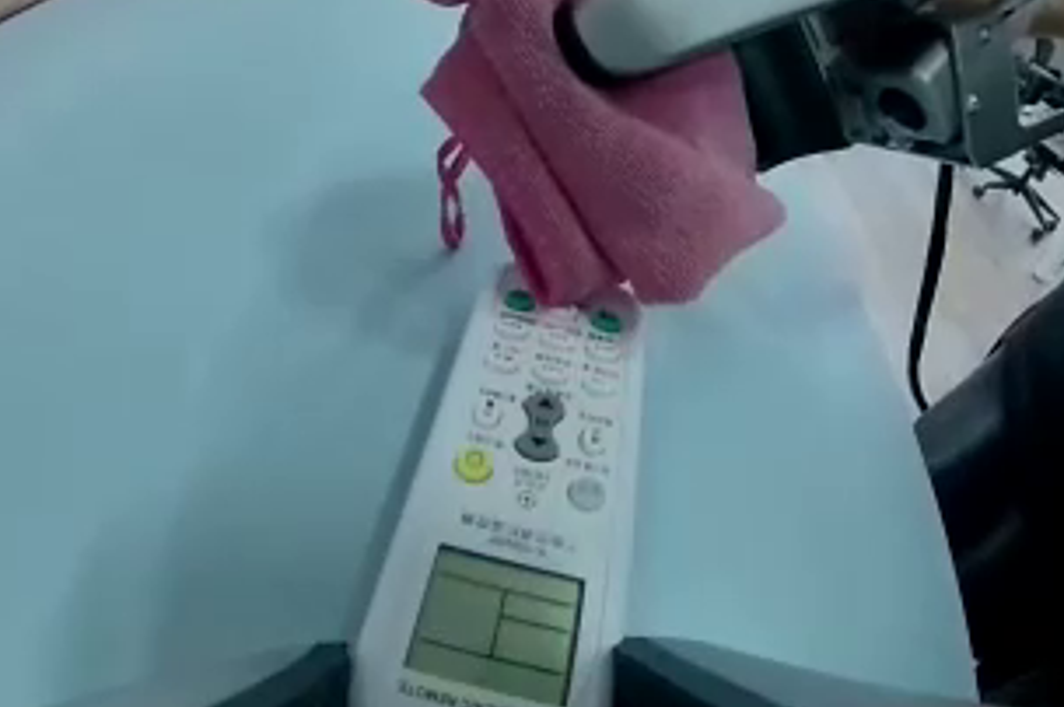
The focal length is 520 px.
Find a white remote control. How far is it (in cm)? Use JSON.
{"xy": [491, 628], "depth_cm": 9.4}
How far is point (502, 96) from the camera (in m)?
0.116
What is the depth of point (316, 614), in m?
0.109
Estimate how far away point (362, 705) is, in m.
0.085
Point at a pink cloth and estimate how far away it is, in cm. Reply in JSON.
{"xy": [631, 187], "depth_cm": 11.6}
